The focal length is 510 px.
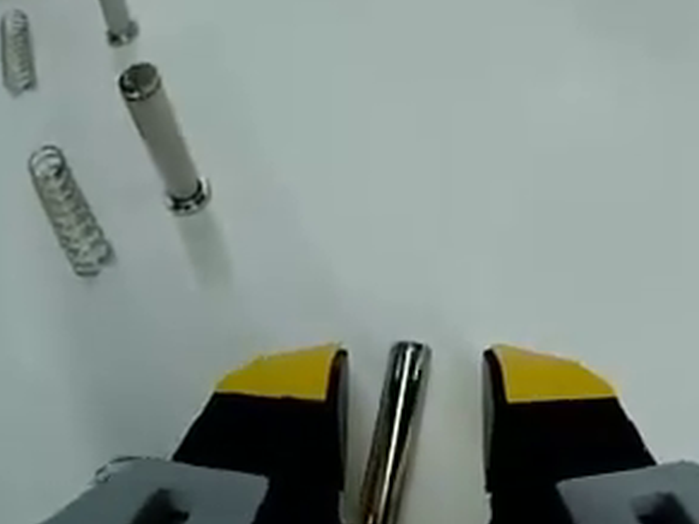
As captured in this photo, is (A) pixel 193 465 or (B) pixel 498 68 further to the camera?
(B) pixel 498 68

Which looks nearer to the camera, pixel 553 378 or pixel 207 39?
pixel 553 378

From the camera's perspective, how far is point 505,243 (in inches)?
6.43

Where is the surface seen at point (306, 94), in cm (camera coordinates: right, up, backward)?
(-1.7, 6.4, -19.1)

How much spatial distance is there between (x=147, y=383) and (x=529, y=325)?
117 millimetres

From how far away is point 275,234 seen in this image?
0.165m

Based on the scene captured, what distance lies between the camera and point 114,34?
198 millimetres

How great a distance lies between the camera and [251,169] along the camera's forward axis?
6.90 inches

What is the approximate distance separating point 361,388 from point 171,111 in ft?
0.305

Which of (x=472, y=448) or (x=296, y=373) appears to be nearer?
(x=296, y=373)

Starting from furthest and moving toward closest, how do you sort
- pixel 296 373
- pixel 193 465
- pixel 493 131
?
pixel 493 131 > pixel 296 373 > pixel 193 465

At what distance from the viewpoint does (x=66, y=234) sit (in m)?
0.160

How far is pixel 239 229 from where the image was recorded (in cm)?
16.5

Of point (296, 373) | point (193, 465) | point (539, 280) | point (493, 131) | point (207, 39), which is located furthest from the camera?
point (207, 39)

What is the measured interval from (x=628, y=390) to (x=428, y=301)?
70 millimetres

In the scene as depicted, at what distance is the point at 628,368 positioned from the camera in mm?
144

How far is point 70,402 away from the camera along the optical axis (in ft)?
0.457

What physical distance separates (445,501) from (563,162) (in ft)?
0.417

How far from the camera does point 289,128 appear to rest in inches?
7.22

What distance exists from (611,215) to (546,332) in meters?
0.054

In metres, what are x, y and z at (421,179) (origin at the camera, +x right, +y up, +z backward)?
(0.025, 0.029, -0.174)

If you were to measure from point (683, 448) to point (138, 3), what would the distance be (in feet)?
0.974

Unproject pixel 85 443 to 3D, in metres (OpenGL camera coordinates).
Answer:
(-0.080, -0.060, -0.134)
